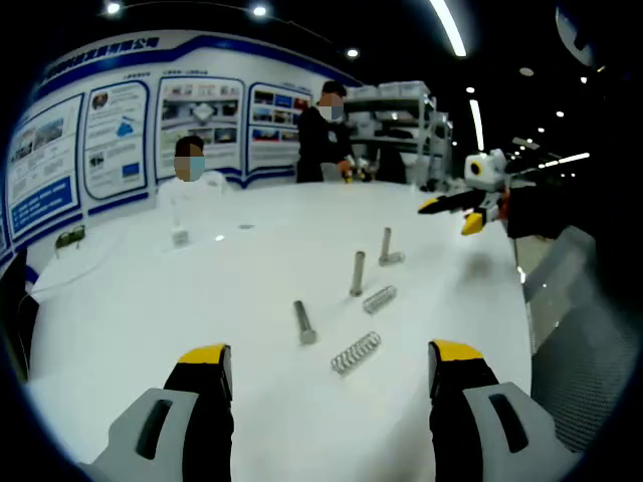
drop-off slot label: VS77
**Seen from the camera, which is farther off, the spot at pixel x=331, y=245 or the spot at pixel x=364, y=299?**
the spot at pixel x=331, y=245

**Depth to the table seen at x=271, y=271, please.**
31.3 centimeters

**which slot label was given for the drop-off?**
VS77

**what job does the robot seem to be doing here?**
It seems to be handling or sorting bolts and springs on a table.

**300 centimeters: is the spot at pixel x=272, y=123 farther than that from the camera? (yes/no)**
no

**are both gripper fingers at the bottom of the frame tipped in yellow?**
yes, both are

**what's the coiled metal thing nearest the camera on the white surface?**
a spring

